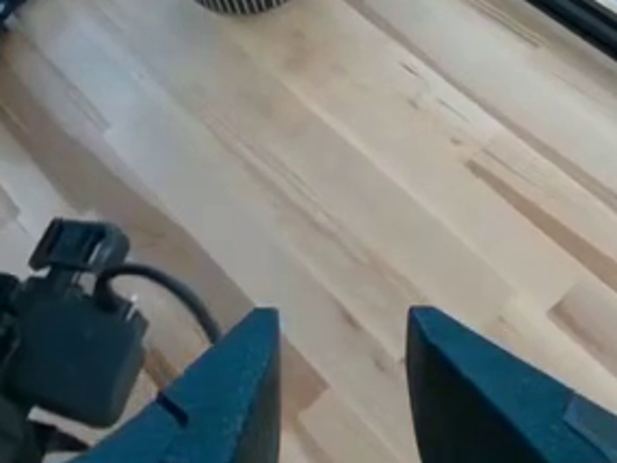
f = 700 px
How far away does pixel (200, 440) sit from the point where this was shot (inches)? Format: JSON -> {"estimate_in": 2.5}
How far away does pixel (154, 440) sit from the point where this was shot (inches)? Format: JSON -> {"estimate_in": 2.5}
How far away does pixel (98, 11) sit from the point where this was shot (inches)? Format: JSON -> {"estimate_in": 24.4}
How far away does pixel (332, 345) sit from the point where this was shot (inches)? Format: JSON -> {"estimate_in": 18.9}
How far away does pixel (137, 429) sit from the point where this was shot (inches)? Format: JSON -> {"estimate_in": 2.6}
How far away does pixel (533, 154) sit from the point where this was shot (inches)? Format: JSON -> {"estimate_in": 20.1}
